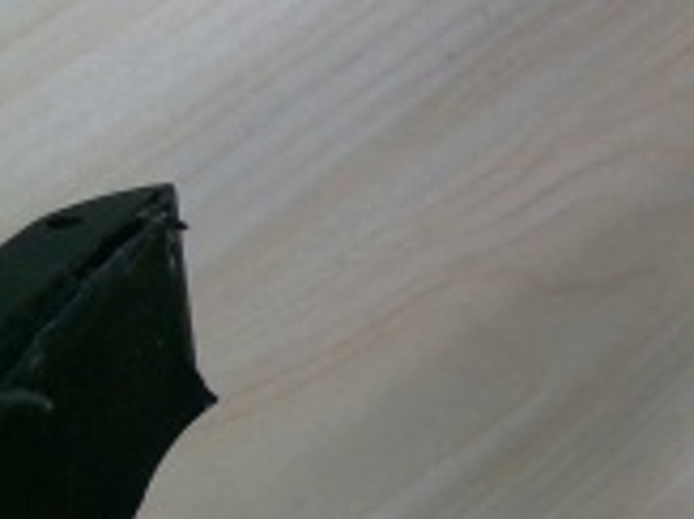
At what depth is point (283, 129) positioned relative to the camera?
19.6cm

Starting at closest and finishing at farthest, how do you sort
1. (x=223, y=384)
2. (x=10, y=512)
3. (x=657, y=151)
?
(x=10, y=512) → (x=657, y=151) → (x=223, y=384)

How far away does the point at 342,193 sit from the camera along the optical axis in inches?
7.58

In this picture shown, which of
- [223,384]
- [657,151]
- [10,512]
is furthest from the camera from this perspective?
[223,384]

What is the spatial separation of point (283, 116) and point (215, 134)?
15mm

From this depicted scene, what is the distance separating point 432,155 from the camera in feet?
0.62

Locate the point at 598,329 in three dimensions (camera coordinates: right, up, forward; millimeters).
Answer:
(50, -14, 179)

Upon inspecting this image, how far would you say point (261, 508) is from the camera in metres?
0.20

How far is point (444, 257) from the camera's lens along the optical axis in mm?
187

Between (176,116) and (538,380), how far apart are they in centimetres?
9.2

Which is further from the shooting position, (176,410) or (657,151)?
(657,151)

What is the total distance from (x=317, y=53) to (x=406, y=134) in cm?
2.5

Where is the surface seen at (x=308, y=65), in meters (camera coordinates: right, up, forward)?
(-0.007, 0.040, 0.194)

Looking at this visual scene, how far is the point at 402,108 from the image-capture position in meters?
0.19

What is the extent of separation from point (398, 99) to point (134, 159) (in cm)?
5.6

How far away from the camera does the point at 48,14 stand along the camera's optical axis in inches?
8.21

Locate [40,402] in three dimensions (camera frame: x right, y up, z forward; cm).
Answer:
(-2.2, -1.0, 7.7)

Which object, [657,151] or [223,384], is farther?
[223,384]

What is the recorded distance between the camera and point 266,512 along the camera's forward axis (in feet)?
0.65

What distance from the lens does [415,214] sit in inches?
7.43

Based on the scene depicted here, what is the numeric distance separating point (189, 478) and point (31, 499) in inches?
4.95

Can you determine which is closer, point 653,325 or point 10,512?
point 10,512

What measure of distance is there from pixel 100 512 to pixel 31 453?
0.037 ft
